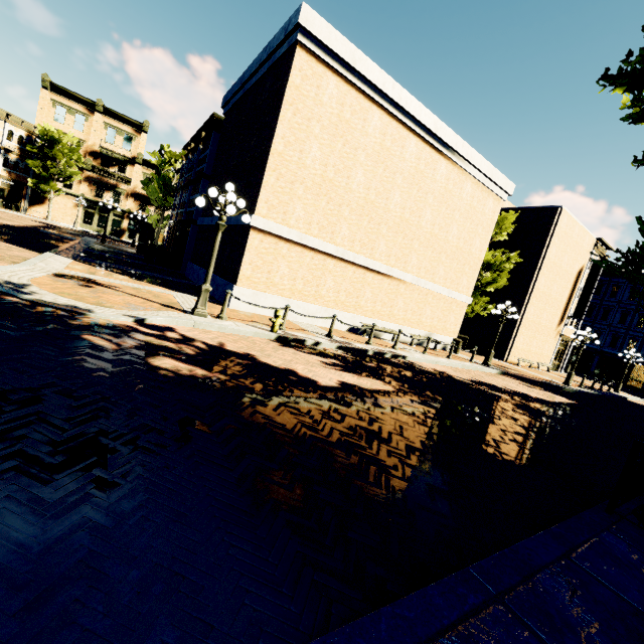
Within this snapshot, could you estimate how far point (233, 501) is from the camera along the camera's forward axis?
271 cm

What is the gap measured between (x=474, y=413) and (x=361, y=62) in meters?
12.9

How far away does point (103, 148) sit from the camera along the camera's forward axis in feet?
132

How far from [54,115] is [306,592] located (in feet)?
176

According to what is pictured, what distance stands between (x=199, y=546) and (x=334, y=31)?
48.8ft

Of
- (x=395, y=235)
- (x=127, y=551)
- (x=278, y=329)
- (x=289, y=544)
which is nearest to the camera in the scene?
(x=127, y=551)

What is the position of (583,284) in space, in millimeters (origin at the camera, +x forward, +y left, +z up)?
(28094, -22782, 3292)

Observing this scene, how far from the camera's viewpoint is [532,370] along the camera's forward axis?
2352 cm

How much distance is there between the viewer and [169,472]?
2.83 m

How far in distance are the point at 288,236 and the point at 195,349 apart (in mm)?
7265

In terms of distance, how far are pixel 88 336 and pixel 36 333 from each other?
66 centimetres

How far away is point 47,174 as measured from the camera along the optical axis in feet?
122

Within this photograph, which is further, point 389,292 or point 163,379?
point 389,292

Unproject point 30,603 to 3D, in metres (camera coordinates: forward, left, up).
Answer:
(1.63, 1.48, -1.43)

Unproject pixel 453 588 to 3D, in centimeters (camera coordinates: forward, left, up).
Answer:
(228, -93, -189)

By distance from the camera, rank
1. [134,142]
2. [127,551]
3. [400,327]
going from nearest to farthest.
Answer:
[127,551] → [400,327] → [134,142]

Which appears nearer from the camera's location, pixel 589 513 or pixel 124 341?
pixel 589 513

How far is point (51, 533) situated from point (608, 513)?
586 centimetres

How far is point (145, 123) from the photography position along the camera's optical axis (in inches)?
1619

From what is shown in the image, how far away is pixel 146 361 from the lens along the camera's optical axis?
512cm

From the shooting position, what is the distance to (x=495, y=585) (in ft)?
7.95

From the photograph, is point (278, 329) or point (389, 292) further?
point (389, 292)

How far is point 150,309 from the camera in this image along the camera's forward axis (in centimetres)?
830
